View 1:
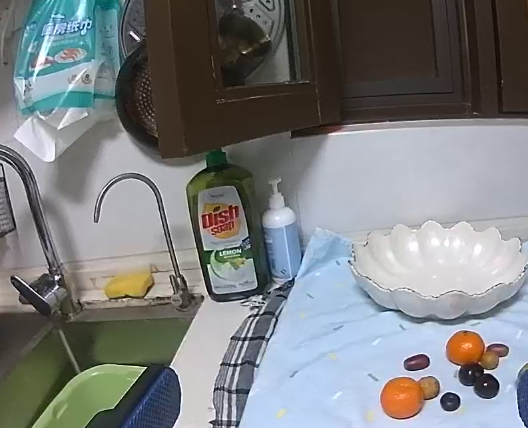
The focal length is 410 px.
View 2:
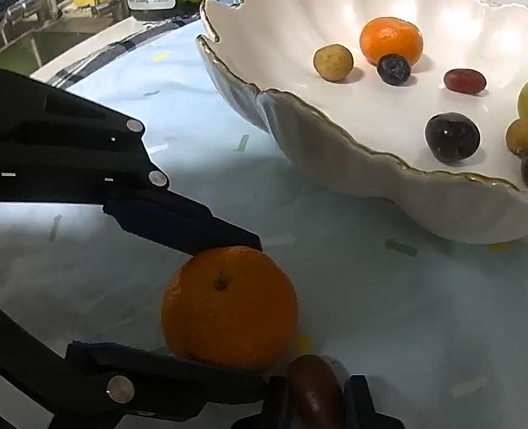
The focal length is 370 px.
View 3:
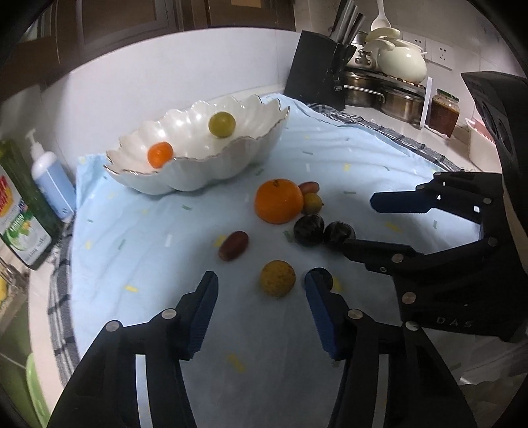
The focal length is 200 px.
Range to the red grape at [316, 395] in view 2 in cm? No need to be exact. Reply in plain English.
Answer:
Its depth is about 10 cm.
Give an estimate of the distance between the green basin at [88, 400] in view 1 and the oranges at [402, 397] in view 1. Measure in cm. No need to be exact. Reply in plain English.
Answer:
Somewhere around 64 cm.
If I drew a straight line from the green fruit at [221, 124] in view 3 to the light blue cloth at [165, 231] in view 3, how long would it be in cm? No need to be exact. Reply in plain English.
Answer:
approx 21 cm
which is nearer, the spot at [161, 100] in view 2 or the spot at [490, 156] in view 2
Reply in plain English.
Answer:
Going with the spot at [490, 156] in view 2.
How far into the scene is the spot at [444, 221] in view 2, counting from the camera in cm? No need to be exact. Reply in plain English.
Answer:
It's about 12 cm away.
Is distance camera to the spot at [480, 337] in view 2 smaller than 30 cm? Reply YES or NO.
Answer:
YES.
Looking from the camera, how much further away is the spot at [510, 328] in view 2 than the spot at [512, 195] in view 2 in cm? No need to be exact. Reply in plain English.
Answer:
by 4 cm
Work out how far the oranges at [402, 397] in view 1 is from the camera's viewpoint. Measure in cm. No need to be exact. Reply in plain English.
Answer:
Somewhere near 36 cm.
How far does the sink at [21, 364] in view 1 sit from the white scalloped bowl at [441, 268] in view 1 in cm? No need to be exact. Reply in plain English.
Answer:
Around 78 cm, point to point.
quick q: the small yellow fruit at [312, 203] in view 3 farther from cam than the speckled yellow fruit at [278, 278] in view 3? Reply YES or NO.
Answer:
YES.
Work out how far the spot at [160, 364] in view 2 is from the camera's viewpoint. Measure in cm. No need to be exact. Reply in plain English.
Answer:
9 cm from the camera.
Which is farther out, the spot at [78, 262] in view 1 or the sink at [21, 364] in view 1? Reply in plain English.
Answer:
The spot at [78, 262] in view 1 is further away.
